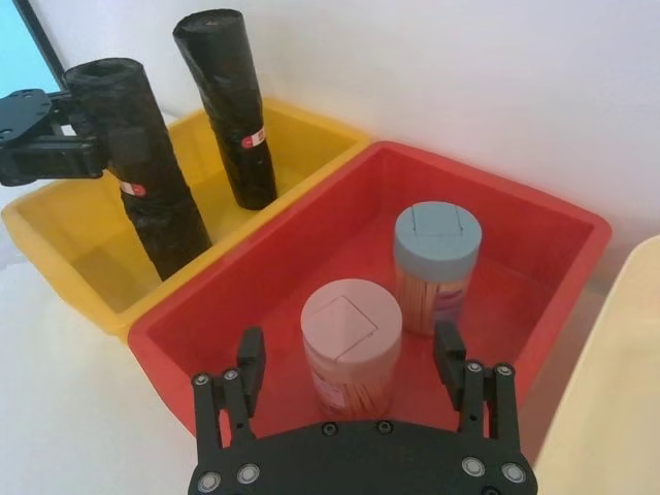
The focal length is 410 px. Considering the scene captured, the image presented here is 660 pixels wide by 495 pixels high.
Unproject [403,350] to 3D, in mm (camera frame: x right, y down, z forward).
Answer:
(47, 68, 268)

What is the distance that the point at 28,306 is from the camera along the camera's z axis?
1.047 feet

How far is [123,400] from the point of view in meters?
0.263

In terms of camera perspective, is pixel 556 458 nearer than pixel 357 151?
Yes

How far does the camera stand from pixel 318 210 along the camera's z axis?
0.948 ft

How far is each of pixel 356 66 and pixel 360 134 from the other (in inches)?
2.10

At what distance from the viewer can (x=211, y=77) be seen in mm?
288

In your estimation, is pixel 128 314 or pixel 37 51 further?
pixel 37 51

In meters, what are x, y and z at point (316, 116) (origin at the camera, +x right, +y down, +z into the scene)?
(-0.015, -0.121, 0.371)

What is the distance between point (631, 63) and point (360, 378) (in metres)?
0.223

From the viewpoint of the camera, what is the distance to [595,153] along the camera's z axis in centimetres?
25.5

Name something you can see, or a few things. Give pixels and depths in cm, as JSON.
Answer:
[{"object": "white-and-orange label", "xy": [129, 188], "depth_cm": 26.8}, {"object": "blue-lidded jar", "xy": [438, 259], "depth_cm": 21.8}, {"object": "pink-lidded jar", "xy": [351, 334], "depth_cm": 18.8}]

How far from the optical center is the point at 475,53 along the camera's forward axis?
26.5cm

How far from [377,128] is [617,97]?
16.9cm

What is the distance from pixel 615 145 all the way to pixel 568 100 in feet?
0.130

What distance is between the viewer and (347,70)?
13.02 inches

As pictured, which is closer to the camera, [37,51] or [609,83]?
[609,83]

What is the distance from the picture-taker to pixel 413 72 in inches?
11.73
